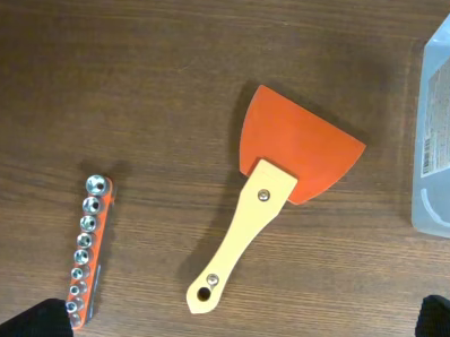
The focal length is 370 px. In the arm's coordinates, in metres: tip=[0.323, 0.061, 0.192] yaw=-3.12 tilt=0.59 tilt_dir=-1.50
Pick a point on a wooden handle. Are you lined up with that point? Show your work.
Wooden handle: at (248, 223)
Going straight down, the gripper lands at: (252, 264)
Offset right in the image ~ -0.003 m
Offset up in the image ~ 0.032 m
Image right, in the arm's axes = (cos(yaw), sin(yaw)) = (cos(-3.12), sin(-3.12)) = (-1.000, -0.022)
Image up, in the arm's axes = (-sin(yaw), cos(yaw)) = (0.022, -1.000)
Move = offset right * image right + offset up * image up = -0.003 * (-1.000, -0.022) + 0.032 * (0.022, -1.000) = (0.004, -0.032) m
Target = tip + move = (0.323, 0.061) + (0.004, -0.032) = (0.327, 0.029) m
Length of the move = sqrt(0.004**2 + (-0.032)**2) = 0.032 m
Lined up (within 0.02 m)? 0.032 >= 0.02, so no
